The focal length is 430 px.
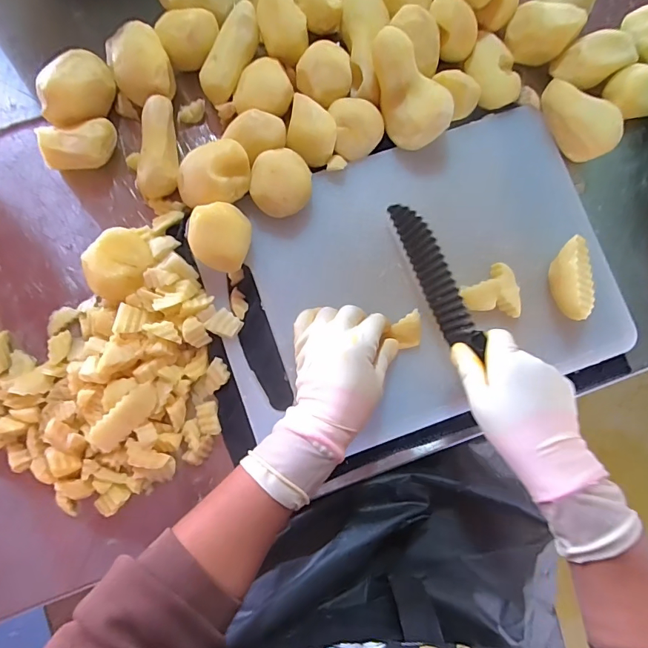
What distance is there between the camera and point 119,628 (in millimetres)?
262

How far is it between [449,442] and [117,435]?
1.033ft

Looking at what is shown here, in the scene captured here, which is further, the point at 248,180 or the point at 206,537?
the point at 248,180

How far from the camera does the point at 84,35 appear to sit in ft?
1.605

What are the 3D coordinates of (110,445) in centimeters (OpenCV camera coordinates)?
(-19.6, 11.2, 39.4)

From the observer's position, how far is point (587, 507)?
29.4cm

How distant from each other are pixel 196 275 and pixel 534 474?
33.2 centimetres

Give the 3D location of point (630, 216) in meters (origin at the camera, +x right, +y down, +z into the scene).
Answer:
(0.322, -0.112, 0.451)

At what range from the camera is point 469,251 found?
43.2 cm

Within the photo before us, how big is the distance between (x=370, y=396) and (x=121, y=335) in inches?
9.29

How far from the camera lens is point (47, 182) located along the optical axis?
1.447 feet

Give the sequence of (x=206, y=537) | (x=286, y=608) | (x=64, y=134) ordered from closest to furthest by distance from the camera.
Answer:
(x=206, y=537)
(x=286, y=608)
(x=64, y=134)

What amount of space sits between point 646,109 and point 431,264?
28.7 centimetres

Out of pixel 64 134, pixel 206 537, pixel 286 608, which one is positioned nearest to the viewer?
pixel 206 537

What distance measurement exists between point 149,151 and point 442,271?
11.73 inches

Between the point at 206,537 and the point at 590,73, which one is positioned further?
the point at 590,73

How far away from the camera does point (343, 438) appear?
1.112ft

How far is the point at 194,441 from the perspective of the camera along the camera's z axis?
1.334ft

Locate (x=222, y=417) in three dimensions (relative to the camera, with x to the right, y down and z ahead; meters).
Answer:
(-0.098, 0.091, 0.416)

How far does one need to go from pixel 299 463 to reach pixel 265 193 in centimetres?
24.1

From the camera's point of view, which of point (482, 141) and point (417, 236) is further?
point (482, 141)

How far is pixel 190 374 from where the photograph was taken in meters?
0.413

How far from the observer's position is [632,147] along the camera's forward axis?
18.03 inches
